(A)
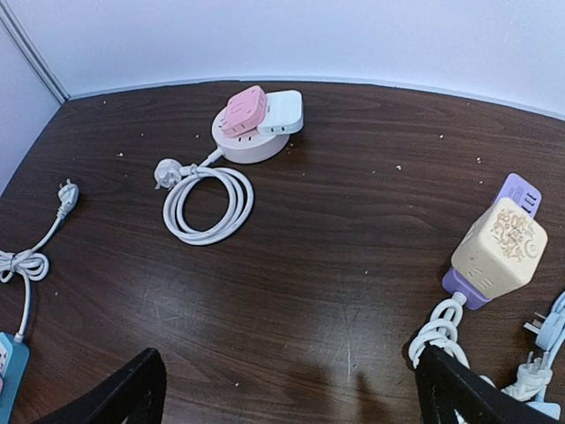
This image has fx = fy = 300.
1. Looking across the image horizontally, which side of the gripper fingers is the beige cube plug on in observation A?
right
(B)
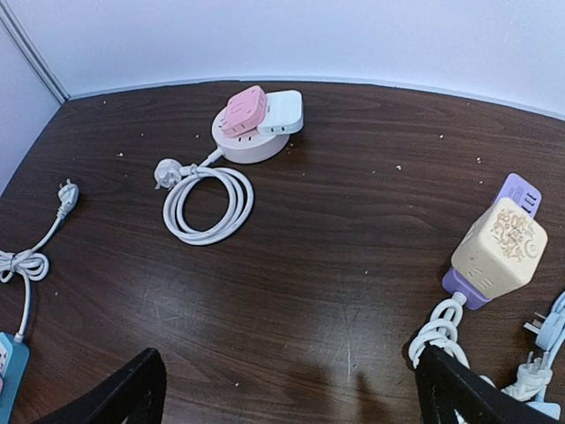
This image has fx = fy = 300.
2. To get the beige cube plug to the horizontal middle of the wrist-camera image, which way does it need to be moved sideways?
left
